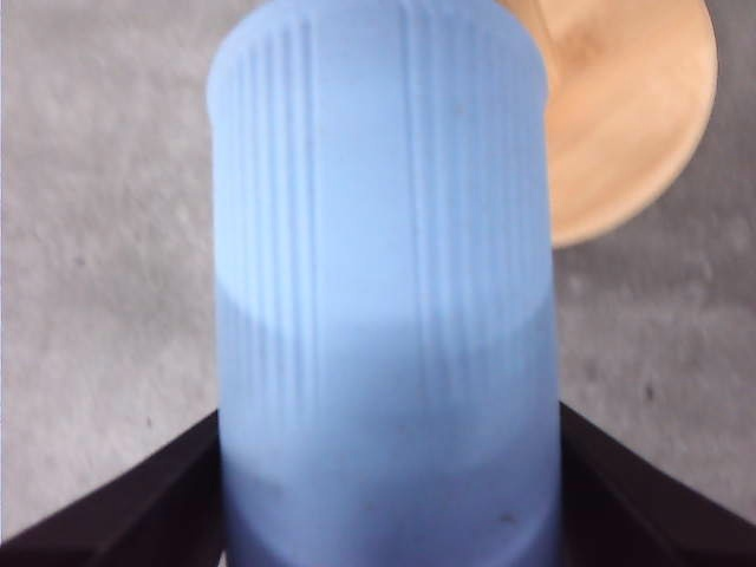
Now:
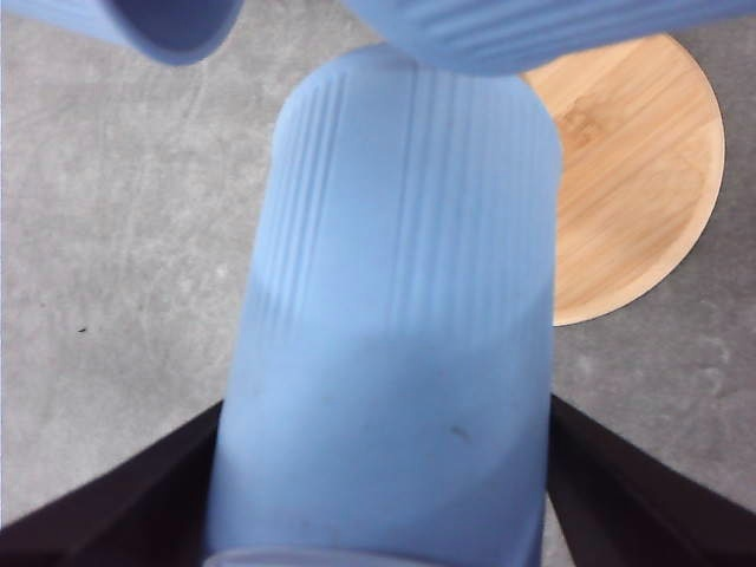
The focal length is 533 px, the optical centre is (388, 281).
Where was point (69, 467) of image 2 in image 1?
[70, 395]
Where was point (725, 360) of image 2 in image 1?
[708, 276]
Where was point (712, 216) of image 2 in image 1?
[703, 139]
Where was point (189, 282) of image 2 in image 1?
[188, 211]
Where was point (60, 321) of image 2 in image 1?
[57, 254]
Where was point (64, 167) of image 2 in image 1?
[54, 98]
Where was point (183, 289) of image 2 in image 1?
[181, 219]
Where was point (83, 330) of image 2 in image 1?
[80, 262]
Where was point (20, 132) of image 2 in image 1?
[8, 64]
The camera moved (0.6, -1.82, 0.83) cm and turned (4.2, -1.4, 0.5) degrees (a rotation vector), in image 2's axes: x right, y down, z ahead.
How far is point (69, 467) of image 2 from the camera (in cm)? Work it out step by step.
Same point in image 1: (70, 395)
Lens distortion: small
Corrected for the turn = (70, 395) rotated by (-4.2, 1.4, -0.5) degrees = (83, 437)
Disparity in y = 437 - 467 = -30 px
Pixels from centre = 437 - 281 = 156 px
Depth = (focal length · move down - pixels from centre · move ahead) / disparity = (533 · (-1.82) - 156 · 0.83) / (-30) = (-970.06 - 129.48) / (-30) = -1099.54 / (-30) = 36.7 cm
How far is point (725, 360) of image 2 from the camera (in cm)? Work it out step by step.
Same point in image 1: (708, 276)
Lens distortion: small
Corrected for the turn = (708, 276) rotated by (-4.2, 1.4, -0.5) degrees = (727, 312)
Disparity in y = 312 - 360 = -48 px
Pixels from centre = 312 - 281 = 31 px
Depth = (focal length · move down - pixels from centre · move ahead) / disparity = (533 · (-1.82) - 31 · 0.83) / (-48) = (-970.06 - 25.73) / (-48) = -995.79 / (-48) = 20.7 cm
